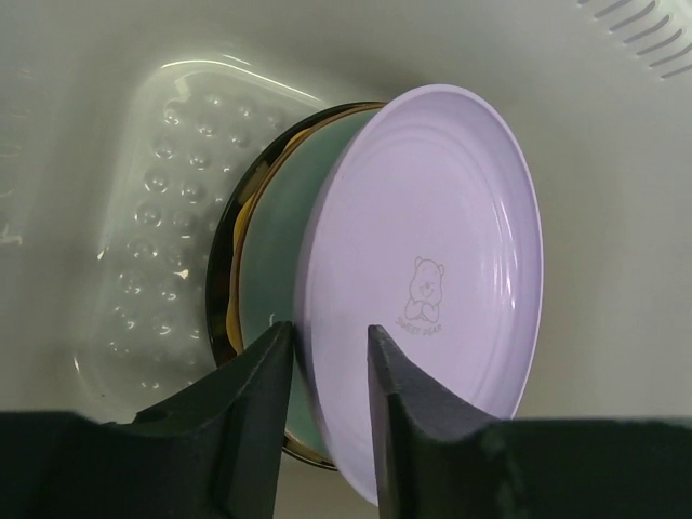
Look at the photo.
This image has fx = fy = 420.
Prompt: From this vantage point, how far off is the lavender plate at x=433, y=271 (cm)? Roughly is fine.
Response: 21 cm

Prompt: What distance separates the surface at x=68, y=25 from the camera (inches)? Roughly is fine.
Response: 7 in

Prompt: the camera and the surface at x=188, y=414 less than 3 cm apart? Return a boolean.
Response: false

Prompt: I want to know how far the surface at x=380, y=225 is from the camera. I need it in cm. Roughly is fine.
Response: 18 cm

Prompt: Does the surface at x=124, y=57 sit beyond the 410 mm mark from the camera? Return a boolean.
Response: false

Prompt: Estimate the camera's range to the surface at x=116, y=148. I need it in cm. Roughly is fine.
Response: 21 cm

